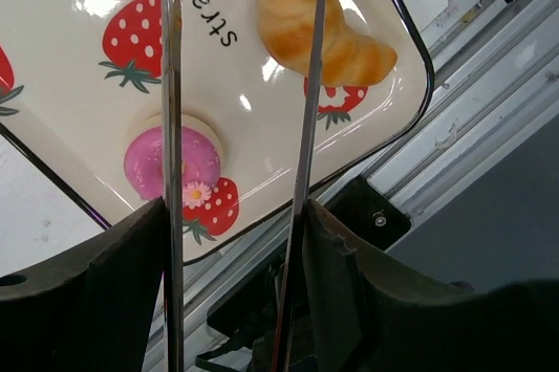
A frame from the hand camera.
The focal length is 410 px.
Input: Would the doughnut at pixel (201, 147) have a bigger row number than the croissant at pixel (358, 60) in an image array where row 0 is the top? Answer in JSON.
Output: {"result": "yes"}
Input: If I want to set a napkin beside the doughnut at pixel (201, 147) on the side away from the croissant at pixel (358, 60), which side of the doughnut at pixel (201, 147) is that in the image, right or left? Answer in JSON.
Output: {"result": "left"}
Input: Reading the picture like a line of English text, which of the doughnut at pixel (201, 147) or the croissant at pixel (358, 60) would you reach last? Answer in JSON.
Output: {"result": "the croissant"}
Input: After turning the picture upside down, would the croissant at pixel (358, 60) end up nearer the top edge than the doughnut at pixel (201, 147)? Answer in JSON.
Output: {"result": "no"}
